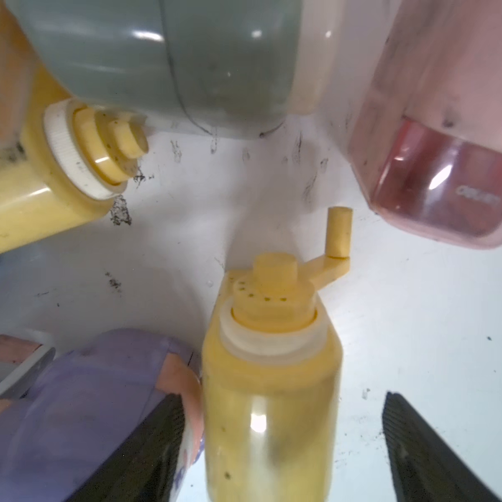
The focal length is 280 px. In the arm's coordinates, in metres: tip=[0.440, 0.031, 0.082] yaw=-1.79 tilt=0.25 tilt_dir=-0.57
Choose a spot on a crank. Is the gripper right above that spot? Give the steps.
Crank: pixel (338, 235)
Spot straight below the gripper: (276, 313)
Gap right in the image ≈ 0.025 m
Gap up in the image ≈ 0.049 m
Image right, in the arm's axes = (cos(yaw), sin(yaw)) = (cos(-1.79), sin(-1.79)) = (-0.217, -0.976)
Image up, in the arm's axes = (-sin(yaw), cos(yaw)) = (0.976, -0.217)
Move = gap right × image right + gap up × image up = 0.025 × (-0.217, -0.976) + 0.049 × (0.976, -0.217) = (0.042, -0.035) m
Target = tip + move = (0.440, 0.031) + (0.042, -0.035) = (0.482, -0.004) m
Distance to move = √(0.042² + (-0.035)²) = 0.055 m
Lined up (within 0.02 m)? 0.055 ≥ 0.02, so no
